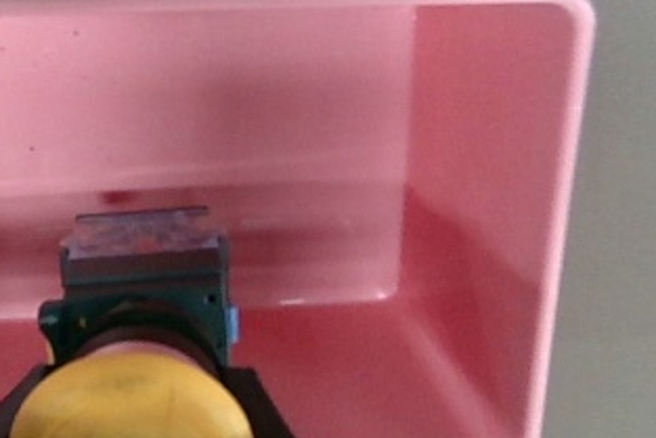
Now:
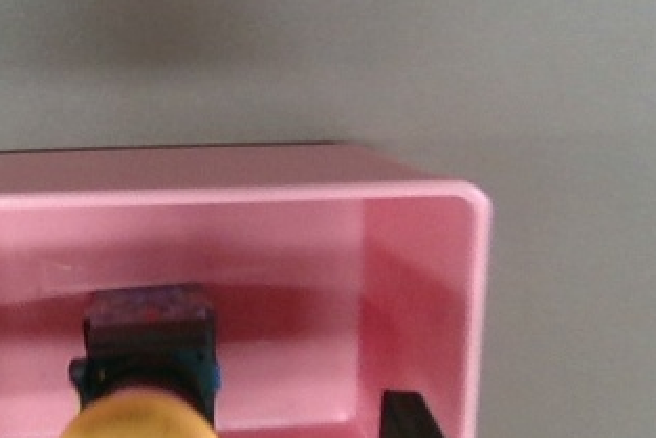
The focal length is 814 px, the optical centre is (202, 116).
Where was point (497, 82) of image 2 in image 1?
out of view
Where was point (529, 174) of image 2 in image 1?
[608, 16]
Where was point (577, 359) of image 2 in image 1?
[650, 233]
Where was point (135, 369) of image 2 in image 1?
moved
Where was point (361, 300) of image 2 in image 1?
[407, 163]
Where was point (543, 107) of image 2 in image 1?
out of view
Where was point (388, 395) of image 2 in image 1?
on the gripper
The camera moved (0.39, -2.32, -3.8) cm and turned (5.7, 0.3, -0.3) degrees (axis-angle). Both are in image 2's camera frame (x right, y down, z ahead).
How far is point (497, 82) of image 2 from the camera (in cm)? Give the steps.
In image 1: out of view, so can't triangulate
Depth by eye: about 24.9 cm
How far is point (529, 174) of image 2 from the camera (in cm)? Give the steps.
In image 1: (608, 16)
Lens distortion: small
Corrected for the turn = (608, 16) rotated by (-5.7, -0.3, 0.3) degrees = (600, 100)
Disparity in y = 100 - 174 = -74 px
Pixels from centre = 100 - 116 = -16 px
Depth = (focal length * move down - pixels from centre * move ahead) / disparity = (814 * (-2.32) - (-16) * (-3.8)) / (-74) = (-1888.48 - 60.8) / (-74) = -1949.28 / (-74) = 26.3 cm
